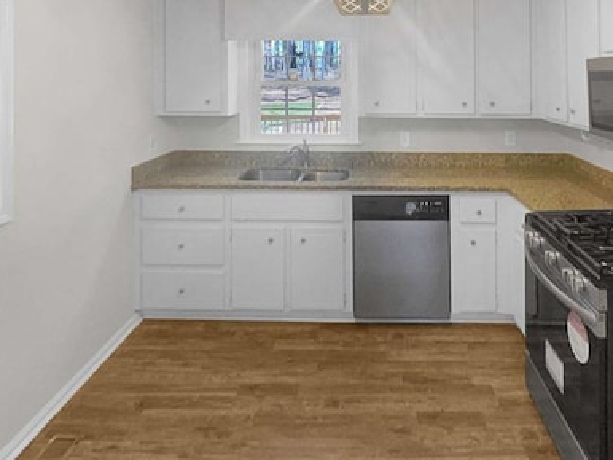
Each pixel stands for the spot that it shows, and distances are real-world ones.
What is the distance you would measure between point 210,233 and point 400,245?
1226mm

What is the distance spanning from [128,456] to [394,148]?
325 cm

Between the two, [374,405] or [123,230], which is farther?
[123,230]

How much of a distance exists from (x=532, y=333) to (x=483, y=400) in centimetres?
43

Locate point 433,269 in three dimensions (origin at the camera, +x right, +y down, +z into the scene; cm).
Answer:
(81, 25, 503)

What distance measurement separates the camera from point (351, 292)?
5.12 meters

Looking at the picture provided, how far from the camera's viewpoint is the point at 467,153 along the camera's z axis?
572 centimetres

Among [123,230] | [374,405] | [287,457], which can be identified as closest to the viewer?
[287,457]

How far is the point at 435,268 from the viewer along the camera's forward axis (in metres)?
5.03

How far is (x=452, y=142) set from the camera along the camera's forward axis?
573 centimetres

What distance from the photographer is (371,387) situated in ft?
13.1

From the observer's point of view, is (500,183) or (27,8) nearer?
(27,8)

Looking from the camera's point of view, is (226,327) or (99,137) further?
(226,327)

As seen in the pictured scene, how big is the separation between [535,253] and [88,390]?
7.44 feet

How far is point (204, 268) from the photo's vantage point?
518 cm

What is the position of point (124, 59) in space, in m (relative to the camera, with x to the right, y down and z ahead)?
(-1.07, -1.01, 4.75)

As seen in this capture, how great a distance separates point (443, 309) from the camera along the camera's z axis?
199 inches

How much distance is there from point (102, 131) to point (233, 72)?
1.54 metres

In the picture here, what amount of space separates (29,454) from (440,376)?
2061 millimetres

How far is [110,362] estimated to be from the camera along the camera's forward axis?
14.4ft

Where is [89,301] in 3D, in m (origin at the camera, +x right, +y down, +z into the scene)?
(-1.16, 0.38, 4.24)

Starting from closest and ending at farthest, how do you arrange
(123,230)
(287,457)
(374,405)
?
(287,457) < (374,405) < (123,230)

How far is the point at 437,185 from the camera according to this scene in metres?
4.97
